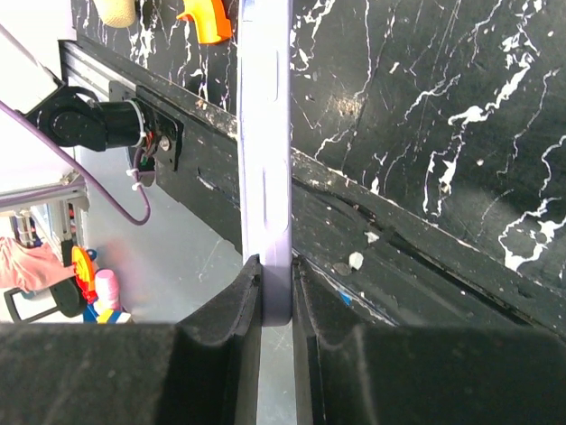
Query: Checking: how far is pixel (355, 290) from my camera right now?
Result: about 31.7 centimeters
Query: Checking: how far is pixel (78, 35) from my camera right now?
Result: about 61.8 centimeters
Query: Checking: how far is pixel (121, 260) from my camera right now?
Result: about 71.8 centimeters
